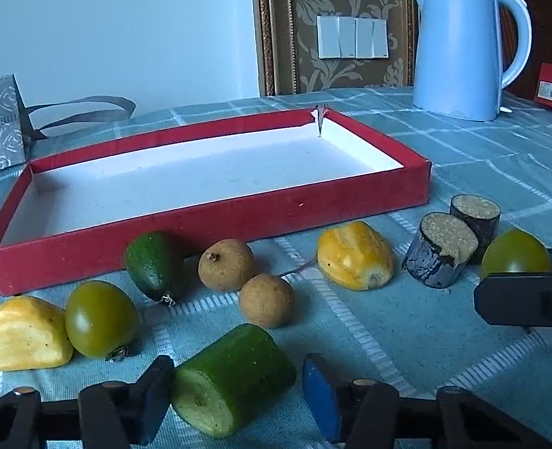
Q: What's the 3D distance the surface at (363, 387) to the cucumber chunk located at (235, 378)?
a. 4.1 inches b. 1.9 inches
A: b
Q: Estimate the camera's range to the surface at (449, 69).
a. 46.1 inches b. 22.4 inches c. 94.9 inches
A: b
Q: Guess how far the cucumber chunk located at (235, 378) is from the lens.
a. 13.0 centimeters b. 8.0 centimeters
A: a
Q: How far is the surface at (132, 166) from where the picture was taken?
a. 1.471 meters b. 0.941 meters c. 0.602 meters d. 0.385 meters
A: d
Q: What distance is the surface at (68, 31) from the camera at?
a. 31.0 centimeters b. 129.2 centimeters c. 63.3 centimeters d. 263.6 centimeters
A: c
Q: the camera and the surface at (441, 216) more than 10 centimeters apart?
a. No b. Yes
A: b
